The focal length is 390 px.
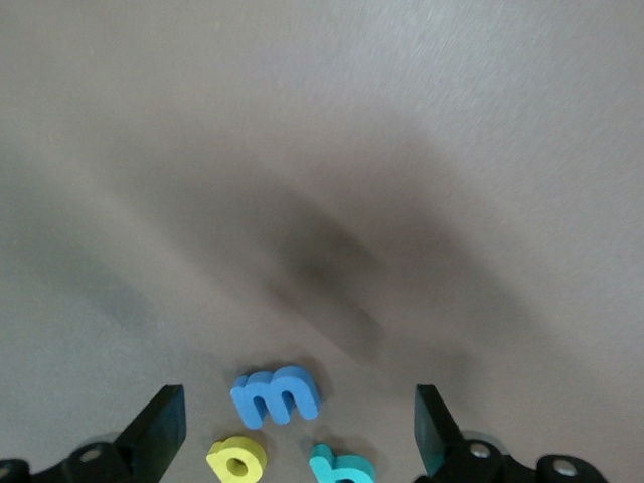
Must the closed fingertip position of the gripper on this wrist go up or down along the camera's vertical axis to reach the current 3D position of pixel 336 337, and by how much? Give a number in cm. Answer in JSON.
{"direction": "up", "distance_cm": 2.3}

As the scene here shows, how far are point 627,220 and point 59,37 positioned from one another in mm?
215

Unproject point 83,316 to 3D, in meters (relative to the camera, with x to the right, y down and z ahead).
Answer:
(-0.112, 0.033, 0.179)

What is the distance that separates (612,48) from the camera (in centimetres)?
12.2

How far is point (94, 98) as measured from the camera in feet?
0.48

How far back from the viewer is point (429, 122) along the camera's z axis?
135mm

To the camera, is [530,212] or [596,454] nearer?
[530,212]

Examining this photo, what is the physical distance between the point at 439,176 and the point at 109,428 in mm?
202

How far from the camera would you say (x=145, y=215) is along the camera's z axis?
15.9 centimetres

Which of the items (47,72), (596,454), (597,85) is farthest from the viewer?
(596,454)

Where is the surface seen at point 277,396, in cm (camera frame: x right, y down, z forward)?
(-2.1, 6.7, 17.1)

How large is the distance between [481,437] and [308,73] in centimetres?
16.7

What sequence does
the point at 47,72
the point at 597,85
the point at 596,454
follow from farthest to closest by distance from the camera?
the point at 596,454 > the point at 47,72 > the point at 597,85

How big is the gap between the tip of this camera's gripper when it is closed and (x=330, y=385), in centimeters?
1.6

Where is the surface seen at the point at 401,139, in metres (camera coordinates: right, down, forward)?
(0.027, -0.038, 0.138)

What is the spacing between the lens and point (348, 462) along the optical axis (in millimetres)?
181

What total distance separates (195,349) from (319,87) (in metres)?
0.12

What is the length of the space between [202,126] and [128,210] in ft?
0.16

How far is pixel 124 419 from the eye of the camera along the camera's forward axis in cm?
19.6

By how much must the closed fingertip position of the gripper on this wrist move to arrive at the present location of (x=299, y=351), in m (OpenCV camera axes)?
(-0.001, -0.016, 0.006)

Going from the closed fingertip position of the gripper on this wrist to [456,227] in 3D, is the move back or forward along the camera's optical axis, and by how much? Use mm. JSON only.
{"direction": "back", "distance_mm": 19}

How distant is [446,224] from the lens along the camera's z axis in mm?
145

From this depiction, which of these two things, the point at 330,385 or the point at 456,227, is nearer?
the point at 456,227

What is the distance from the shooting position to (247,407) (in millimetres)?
176

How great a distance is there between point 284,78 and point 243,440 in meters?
0.16

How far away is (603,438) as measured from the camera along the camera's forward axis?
0.538ft

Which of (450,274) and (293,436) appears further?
(293,436)
